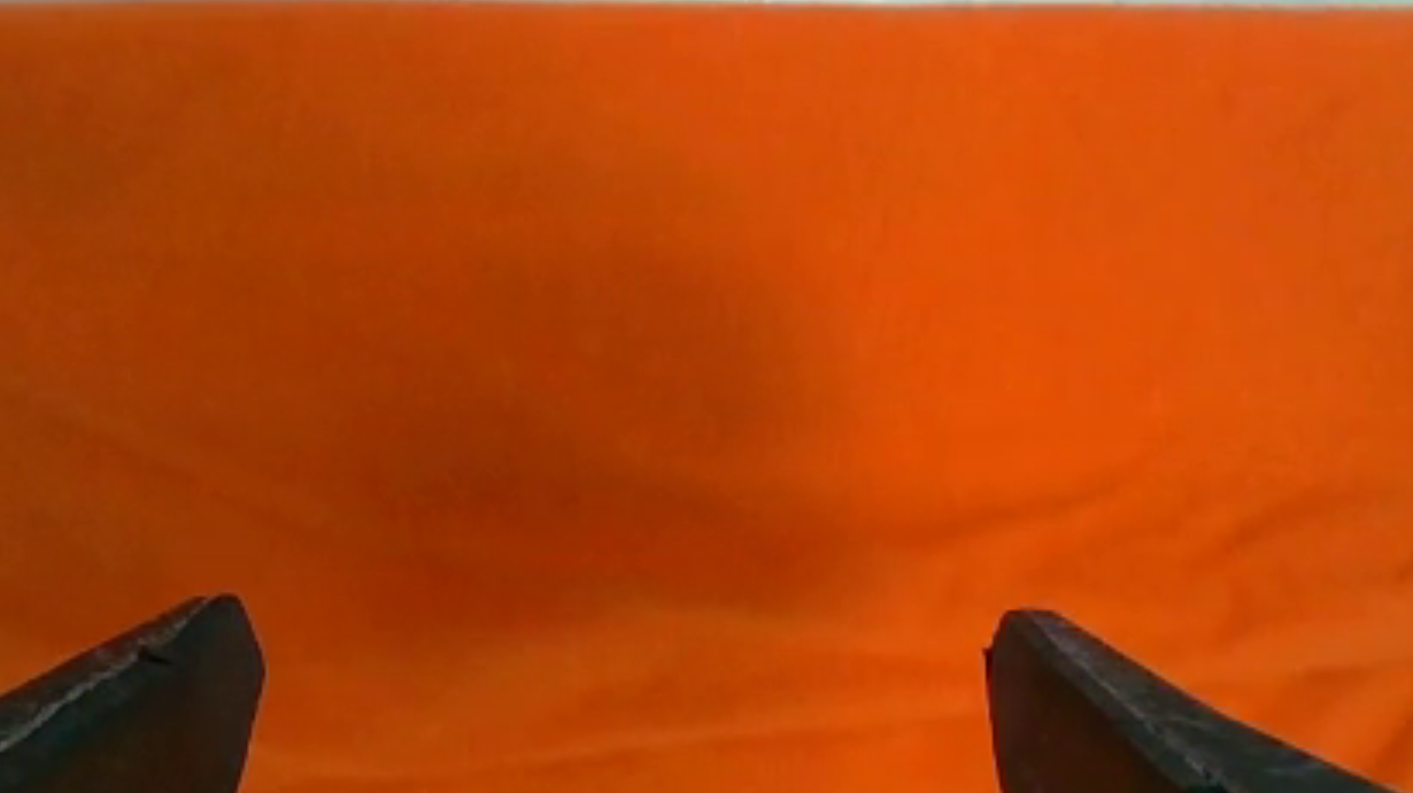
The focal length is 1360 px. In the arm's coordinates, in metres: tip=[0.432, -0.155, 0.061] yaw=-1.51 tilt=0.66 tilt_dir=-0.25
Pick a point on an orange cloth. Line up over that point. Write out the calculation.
Orange cloth: at (625, 384)
Where the gripper would land: (559, 534)
Gap right in the image ≈ 0.009 m
Gap up in the image ≈ 0.020 m
Image right, in the arm's axes = (cos(yaw), sin(yaw)) = (cos(-1.51), sin(-1.51)) = (0.061, -0.998)
Image up, in the arm's axes = (-sin(yaw), cos(yaw)) = (0.998, 0.061)
Move = gap right × image right + gap up × image up = 0.009 × (0.061, -0.998) + 0.020 × (0.998, 0.061) = (0.021, -0.008) m
New position = tip + move = (0.432, -0.155) + (0.021, -0.008) = (0.453, -0.163) m
Length of the move = √(0.021² + (-0.008)²) = 0.022 m
Already lined up (within 0.02 m)? 0.022 ≥ 0.02, so no
